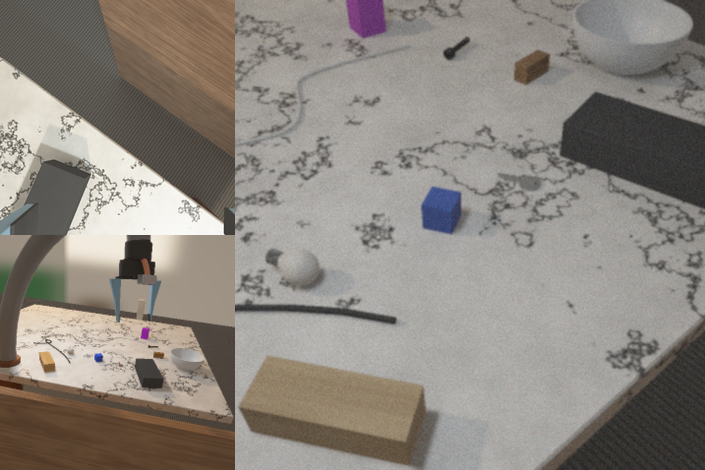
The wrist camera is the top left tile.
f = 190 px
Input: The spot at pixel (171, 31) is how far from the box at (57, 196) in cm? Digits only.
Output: 42.6
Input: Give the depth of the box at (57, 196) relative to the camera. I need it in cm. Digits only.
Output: 31.5
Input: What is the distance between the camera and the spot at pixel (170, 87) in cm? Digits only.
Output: 78.3
